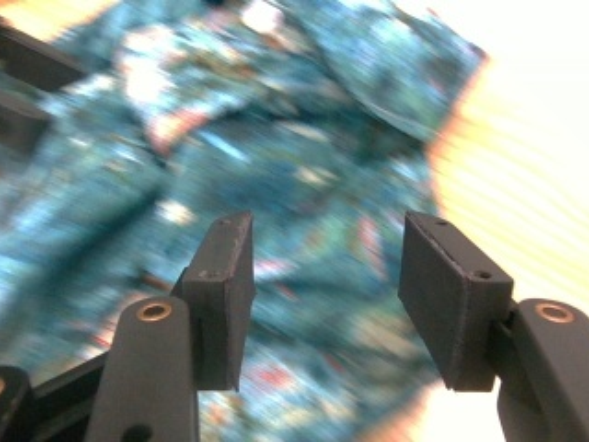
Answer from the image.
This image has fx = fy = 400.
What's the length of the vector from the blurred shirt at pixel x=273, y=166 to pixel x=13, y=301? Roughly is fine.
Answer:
4 in
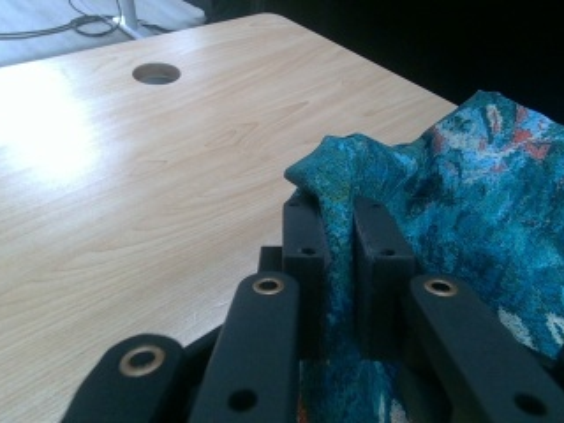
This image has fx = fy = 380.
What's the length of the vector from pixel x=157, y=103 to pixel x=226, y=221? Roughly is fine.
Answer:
7 in
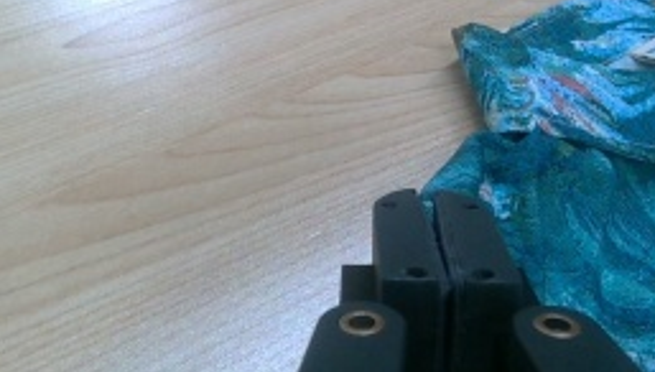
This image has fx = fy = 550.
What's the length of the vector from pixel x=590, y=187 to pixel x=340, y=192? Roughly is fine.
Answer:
3 in
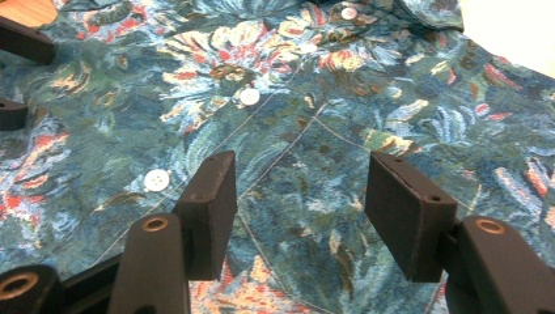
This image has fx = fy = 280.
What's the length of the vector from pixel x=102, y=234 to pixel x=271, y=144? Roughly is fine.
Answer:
4 in
